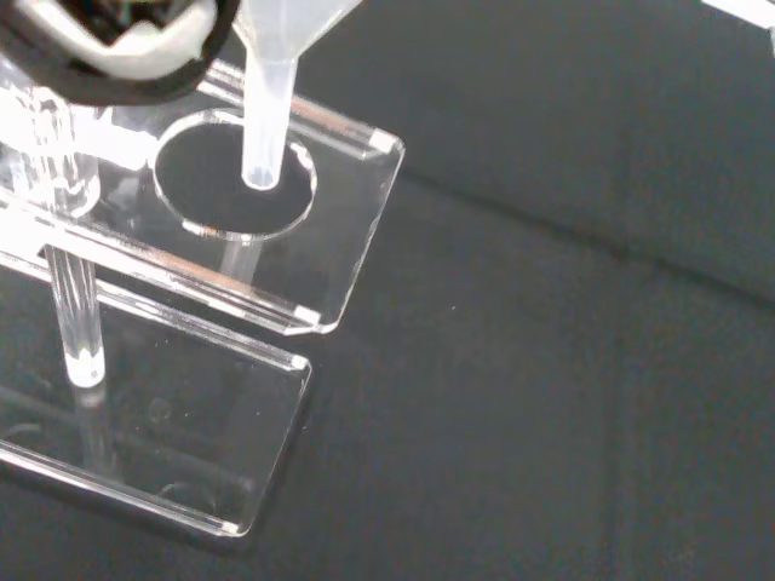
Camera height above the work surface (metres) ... 0.357
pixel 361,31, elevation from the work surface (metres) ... 0.000
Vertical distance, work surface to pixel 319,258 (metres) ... 0.184
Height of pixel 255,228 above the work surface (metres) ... 0.184
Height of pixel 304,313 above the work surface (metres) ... 0.183
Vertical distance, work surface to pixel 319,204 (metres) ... 0.184
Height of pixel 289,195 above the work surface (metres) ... 0.184
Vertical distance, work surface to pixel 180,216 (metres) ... 0.182
